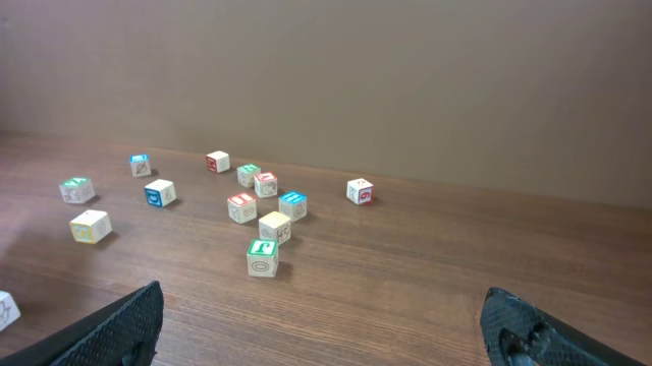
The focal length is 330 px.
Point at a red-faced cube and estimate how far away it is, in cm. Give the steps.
Position in the image: (359, 187)
Opposite edges: (358, 204), (361, 178)
Size in pixels = sqrt((361 - 358)**2 + (204 - 178)**2) = 26 px
True size ~ 4.2 cm
Distance = focal length * true size / size in pixels = 330 * 4.2 / 26 = 53.3 cm
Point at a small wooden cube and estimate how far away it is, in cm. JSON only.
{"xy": [92, 228], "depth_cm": 40.3}
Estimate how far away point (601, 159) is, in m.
0.526
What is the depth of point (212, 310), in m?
0.320
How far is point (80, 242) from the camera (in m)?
0.410
